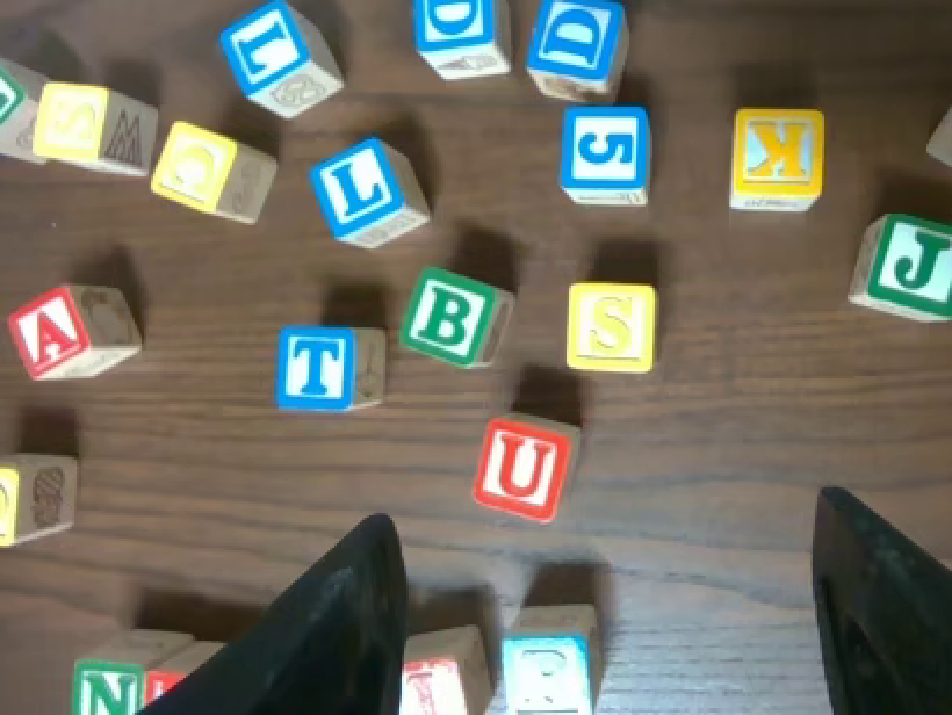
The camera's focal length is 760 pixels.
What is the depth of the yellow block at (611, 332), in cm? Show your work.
Real span ~ 3.0 cm
Endpoints: (609, 369), (614, 283)
Apparent span = sqrt((614 - 609)**2 + (369 - 283)**2) = 86 px
Depth = focal length * real span / apparent span = 760 * 3.0 / 86 = 26.5 cm
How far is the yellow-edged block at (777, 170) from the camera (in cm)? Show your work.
Real span ~ 3.4 cm
Endpoints: (777, 110), (777, 210)
Apparent span = 210 - 110 = 100 px
Depth = focal length * real span / apparent span = 760 * 3.4 / 100 = 25.8 cm
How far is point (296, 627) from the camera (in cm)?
6.7
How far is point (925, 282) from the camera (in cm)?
24.9
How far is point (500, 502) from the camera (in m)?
0.265
